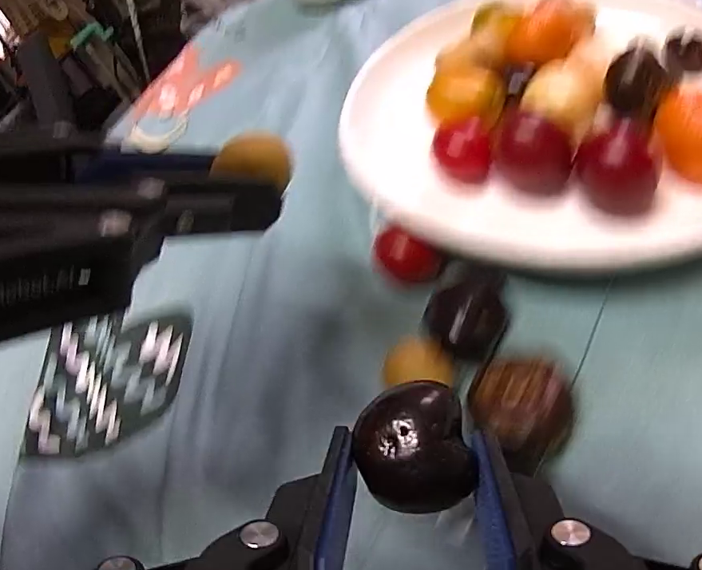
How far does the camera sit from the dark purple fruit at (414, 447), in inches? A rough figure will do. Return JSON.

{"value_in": 4}

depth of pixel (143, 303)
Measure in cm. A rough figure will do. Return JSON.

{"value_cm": 29}

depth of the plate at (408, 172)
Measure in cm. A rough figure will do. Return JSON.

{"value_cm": 25}

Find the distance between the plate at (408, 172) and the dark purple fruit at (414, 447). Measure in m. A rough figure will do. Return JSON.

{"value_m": 0.17}

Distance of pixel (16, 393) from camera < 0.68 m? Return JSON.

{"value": true}

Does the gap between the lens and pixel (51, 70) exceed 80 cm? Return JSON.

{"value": true}

